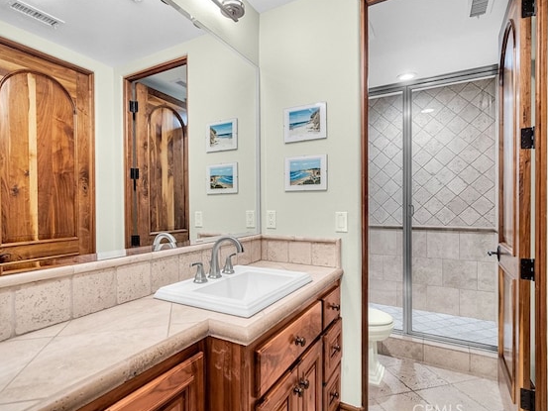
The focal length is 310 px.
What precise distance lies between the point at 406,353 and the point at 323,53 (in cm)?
232

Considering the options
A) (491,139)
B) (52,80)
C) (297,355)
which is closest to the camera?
(52,80)

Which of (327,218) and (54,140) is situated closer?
(54,140)

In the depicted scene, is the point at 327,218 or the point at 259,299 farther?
the point at 327,218

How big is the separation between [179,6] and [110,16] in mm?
408

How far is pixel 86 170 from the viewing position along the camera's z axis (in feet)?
3.44

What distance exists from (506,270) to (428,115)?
69.8 inches

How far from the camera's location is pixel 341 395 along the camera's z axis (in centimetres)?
174

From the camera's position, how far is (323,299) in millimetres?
1482

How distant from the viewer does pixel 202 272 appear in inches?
52.8

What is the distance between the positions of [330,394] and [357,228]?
87cm

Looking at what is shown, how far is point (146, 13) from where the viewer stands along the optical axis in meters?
1.31

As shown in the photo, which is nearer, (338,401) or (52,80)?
(52,80)

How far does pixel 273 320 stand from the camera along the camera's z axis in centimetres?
102

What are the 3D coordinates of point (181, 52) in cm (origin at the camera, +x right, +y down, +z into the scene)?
(-45, -74, 149)

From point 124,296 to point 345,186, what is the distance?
1.21 metres

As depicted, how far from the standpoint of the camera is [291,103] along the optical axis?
189 centimetres

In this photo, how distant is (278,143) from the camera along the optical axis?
1.93 metres

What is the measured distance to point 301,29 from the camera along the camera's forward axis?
1864 mm

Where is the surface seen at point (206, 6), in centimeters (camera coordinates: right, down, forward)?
(-36, -106, 164)

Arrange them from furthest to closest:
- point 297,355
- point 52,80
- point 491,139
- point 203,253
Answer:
point 491,139 → point 203,253 → point 297,355 → point 52,80

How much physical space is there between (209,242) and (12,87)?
1013 mm

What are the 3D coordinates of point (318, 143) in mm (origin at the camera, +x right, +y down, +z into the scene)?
(258, -363, 1803)
